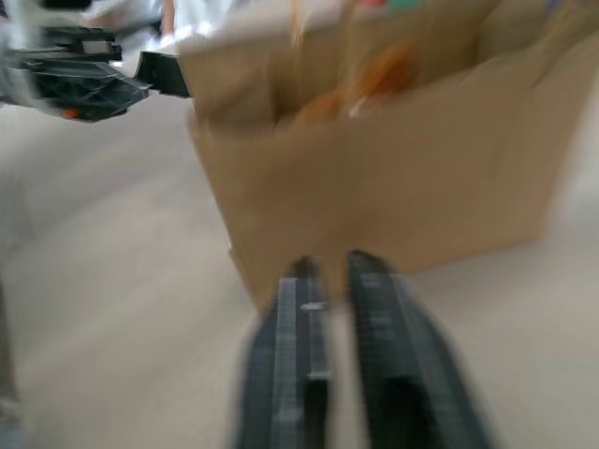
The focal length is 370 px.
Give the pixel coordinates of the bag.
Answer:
(420, 178)

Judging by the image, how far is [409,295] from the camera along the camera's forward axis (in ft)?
0.240
